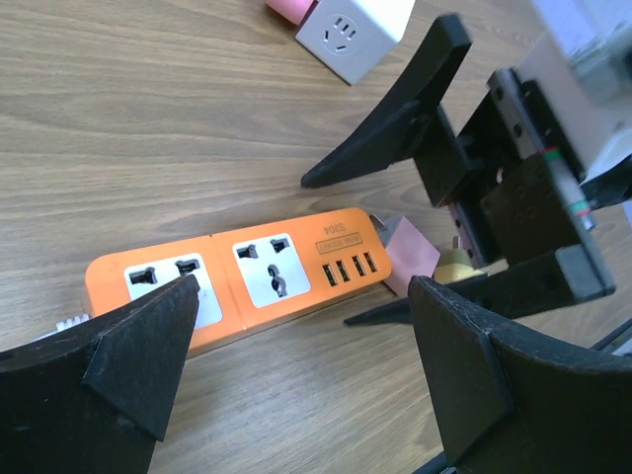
the spot at (589, 355) z distance from camera: 7.4 centimeters
the spot at (204, 79) distance to camera: 23.9 centimeters
the spot at (118, 80)-the spot at (196, 293) closer to camera: the spot at (196, 293)
the spot at (587, 263) distance to camera: 14.2 centimeters
